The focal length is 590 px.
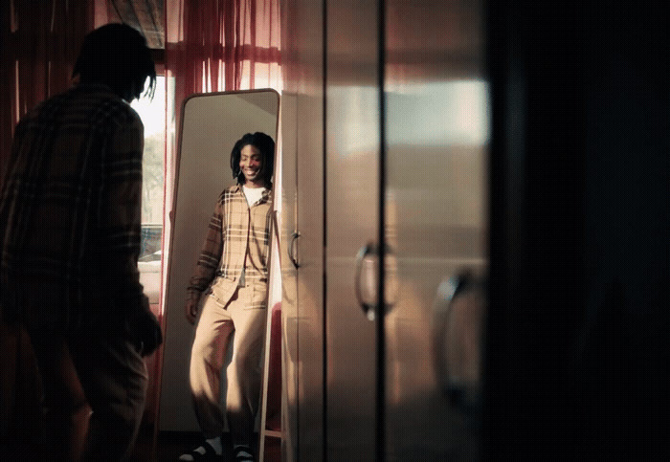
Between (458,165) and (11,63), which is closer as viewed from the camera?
(458,165)

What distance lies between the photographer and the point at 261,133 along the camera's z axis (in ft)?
7.80

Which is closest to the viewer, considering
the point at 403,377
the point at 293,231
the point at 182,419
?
the point at 403,377

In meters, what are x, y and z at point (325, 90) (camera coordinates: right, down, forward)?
(-0.02, -0.30, 1.26)

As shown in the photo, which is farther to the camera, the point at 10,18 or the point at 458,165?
the point at 10,18

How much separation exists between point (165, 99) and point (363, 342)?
221cm

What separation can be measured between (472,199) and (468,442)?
0.22 meters

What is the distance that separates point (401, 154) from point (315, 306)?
2.36ft

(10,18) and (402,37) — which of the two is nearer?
(402,37)

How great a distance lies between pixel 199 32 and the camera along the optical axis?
9.13 feet

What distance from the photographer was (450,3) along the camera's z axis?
580 mm

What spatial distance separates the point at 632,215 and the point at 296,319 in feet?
4.76

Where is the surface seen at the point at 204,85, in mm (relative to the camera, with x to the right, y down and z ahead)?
(-614, -683, 2789)

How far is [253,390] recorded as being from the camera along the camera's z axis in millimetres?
2201

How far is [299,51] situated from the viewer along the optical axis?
1.91 m

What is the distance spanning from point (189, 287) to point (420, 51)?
6.09ft

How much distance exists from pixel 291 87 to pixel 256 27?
0.81 metres

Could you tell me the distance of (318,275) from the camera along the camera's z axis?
1.33 meters

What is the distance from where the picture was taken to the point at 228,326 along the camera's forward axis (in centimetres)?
226

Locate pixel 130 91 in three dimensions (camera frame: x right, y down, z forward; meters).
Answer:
(-0.51, -0.35, 1.47)

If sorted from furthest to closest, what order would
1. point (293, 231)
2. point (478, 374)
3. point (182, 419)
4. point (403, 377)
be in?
1. point (182, 419)
2. point (293, 231)
3. point (403, 377)
4. point (478, 374)

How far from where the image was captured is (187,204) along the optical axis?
2.49 meters

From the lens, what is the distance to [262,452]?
2.13m
